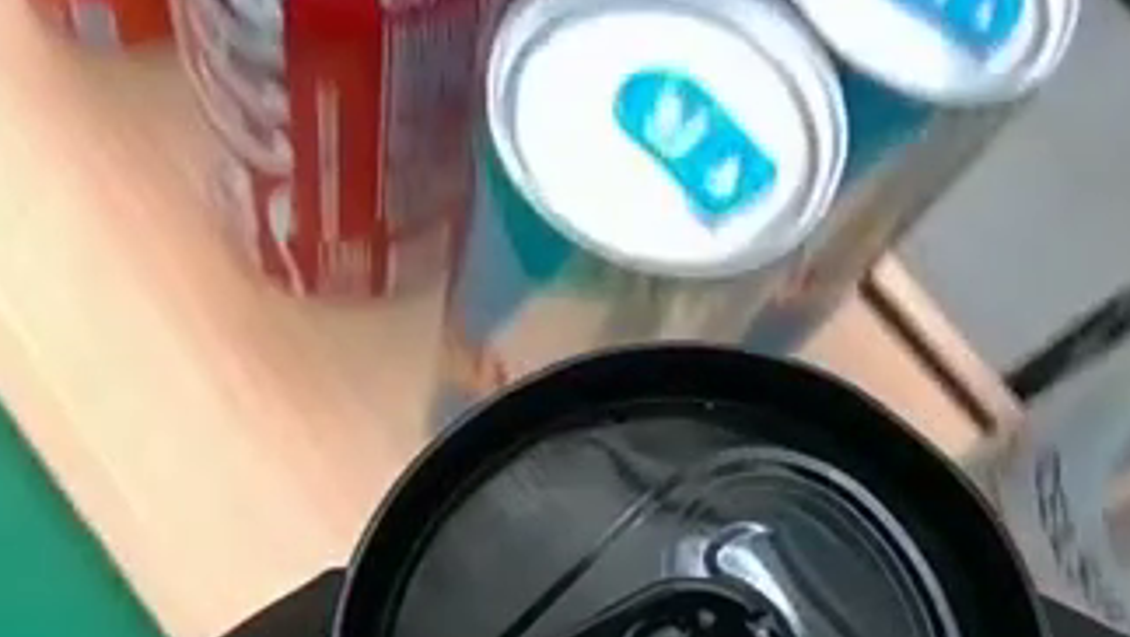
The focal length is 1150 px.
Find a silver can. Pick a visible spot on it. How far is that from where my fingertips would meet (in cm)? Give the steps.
Where the fingertips would meet: pixel (673, 623), depth: about 10.9 cm
Silver can: pixel (662, 131), depth: about 15.7 cm
Ahead = object depth - fingertip depth = 15.7 - 10.9 = 4.8 cm
Right of the fingertips: about 0.3 cm
Down from the fingertips: about -5.9 cm
Distance = sqrt(ahead^2 + right^2 + down^2) = sqrt(4.8^2 + 0.3^2 + (-5.9)^2) = 7.6 cm
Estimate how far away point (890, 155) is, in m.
0.178
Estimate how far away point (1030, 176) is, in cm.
141.7
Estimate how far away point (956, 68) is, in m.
0.171
